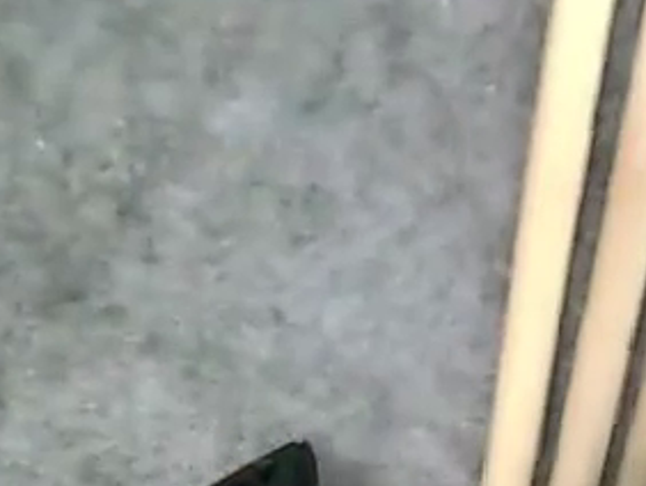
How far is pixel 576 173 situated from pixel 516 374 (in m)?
0.024

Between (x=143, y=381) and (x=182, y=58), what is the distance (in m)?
0.038

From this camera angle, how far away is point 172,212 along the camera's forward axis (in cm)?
11.3

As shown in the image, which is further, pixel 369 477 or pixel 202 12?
pixel 369 477

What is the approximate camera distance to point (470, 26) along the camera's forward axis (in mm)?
104

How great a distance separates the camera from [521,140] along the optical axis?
0.108 metres

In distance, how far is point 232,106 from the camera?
4.25 inches

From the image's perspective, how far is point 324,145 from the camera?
109 mm

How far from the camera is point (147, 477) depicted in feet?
0.415

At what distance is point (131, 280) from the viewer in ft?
0.382

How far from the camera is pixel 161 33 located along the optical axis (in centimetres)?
10.6

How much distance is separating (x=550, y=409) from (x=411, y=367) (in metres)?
0.018

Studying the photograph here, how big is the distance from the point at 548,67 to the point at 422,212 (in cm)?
2.0

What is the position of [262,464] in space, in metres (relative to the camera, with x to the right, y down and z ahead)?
(-0.007, 0.026, 0.121)

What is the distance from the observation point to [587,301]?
4.43 inches

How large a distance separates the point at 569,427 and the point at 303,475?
3.2 centimetres

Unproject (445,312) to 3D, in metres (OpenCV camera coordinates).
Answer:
(0.014, 0.008, 0.116)

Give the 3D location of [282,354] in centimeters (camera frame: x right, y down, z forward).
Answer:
(-0.5, 1.3, 11.9)

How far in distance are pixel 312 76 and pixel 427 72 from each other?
12mm
